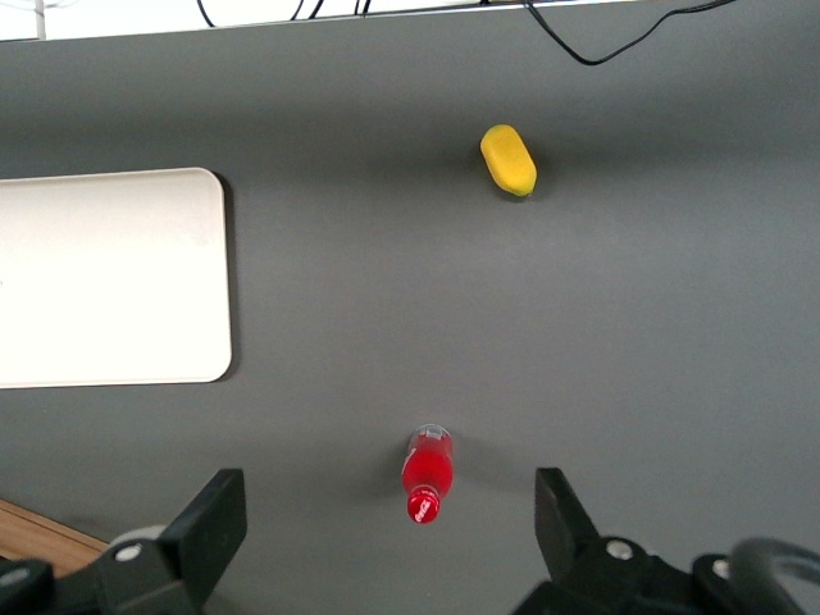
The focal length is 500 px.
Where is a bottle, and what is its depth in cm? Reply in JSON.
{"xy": [428, 464], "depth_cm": 47.5}
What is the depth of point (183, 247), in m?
0.621
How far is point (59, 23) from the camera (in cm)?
63.3
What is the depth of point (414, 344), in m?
0.607
